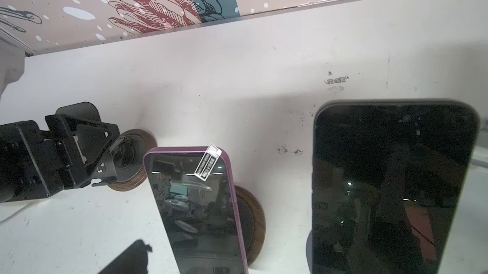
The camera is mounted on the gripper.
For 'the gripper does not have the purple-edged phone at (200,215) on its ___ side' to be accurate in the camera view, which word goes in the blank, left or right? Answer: Right.
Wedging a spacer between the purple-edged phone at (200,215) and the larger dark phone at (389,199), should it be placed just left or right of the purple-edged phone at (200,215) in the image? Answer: Right.
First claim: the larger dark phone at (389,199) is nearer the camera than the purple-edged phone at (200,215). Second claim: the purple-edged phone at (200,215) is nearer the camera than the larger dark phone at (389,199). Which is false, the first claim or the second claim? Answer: The second claim.
